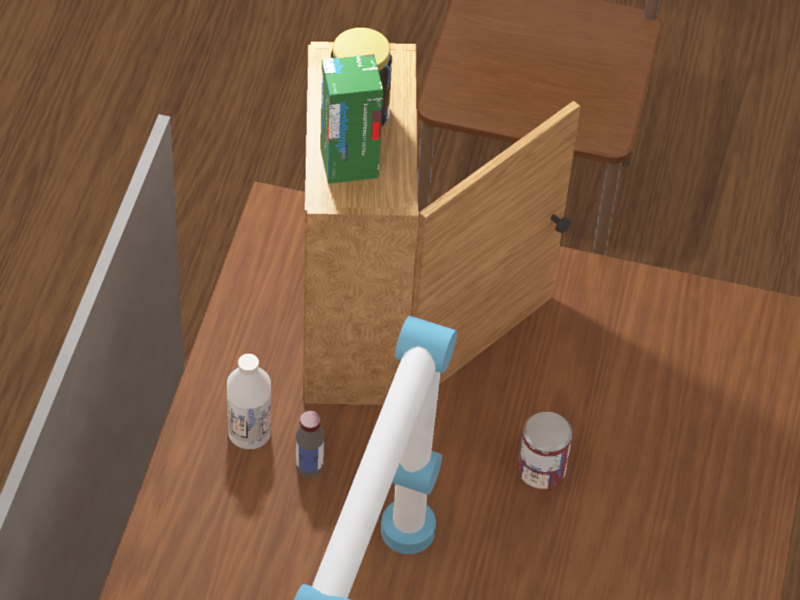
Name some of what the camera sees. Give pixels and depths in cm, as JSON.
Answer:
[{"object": "can", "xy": [544, 449], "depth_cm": 350.8}]

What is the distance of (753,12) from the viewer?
5.517 metres

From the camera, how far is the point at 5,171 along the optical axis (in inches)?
201.83

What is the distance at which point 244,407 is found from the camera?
3528 millimetres

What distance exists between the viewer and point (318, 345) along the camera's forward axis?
11.654 ft

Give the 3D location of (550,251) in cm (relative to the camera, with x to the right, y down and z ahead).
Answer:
(23.7, -7.6, 369.9)

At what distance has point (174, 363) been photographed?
435.2 centimetres

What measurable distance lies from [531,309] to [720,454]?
390 mm

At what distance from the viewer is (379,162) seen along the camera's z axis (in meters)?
3.368

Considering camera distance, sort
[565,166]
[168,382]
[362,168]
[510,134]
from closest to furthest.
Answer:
[362,168], [565,166], [168,382], [510,134]

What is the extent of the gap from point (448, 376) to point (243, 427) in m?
0.352

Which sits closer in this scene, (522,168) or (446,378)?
(522,168)

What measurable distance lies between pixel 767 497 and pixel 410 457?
0.613m

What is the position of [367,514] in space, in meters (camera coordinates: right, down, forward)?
(-0.042, 0.277, 3.027)

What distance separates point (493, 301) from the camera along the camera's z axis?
11.998 feet

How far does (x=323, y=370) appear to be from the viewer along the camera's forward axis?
3.603 meters

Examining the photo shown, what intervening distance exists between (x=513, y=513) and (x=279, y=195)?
0.723 meters
